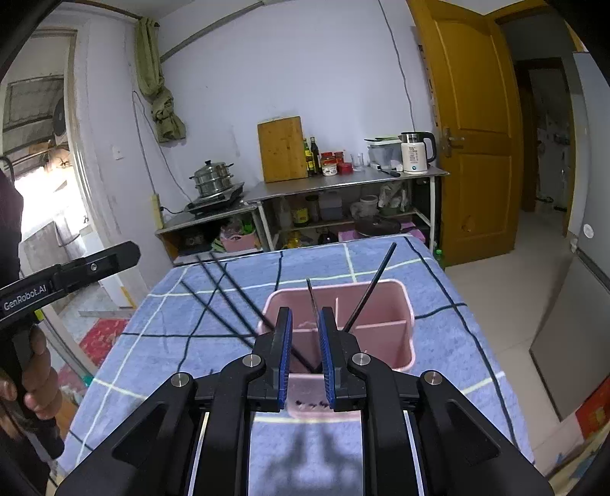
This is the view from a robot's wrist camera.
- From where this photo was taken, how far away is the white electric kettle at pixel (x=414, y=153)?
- 107.0 centimetres.
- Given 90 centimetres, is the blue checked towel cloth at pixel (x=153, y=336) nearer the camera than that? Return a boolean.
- True
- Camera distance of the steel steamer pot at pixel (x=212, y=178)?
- 133.0 centimetres.
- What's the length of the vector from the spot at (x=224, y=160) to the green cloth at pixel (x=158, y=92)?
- 82.3 centimetres.
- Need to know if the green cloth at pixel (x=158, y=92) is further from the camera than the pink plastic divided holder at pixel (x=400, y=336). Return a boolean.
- True
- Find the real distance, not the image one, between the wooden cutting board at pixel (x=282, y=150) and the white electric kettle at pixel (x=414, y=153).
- 86.2 centimetres.
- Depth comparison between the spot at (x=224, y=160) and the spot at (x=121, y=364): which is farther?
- The spot at (x=224, y=160).
